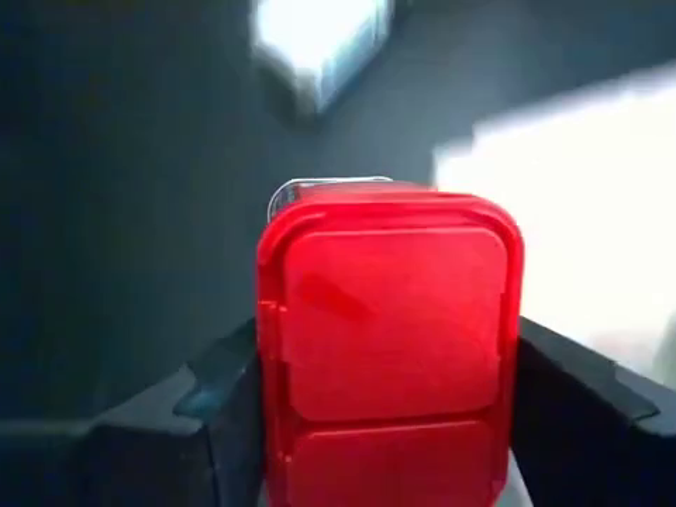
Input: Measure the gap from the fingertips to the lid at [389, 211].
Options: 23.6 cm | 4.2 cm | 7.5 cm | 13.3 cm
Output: 4.2 cm
